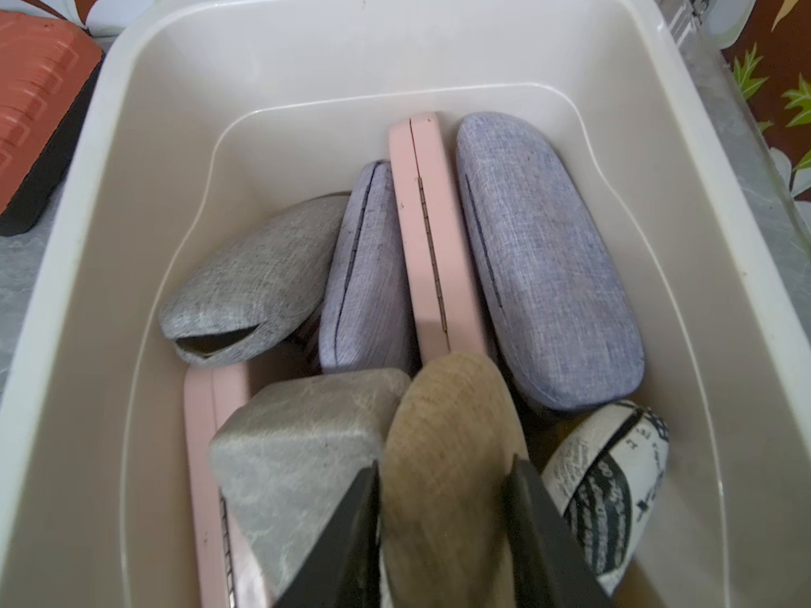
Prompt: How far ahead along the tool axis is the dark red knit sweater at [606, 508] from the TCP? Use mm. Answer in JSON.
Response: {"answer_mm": null}

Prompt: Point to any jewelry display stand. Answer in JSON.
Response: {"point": null}

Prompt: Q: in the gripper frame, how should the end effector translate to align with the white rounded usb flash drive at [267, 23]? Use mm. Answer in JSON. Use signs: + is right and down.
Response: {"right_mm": null, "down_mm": null}

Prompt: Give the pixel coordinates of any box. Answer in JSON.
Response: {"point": [81, 237]}

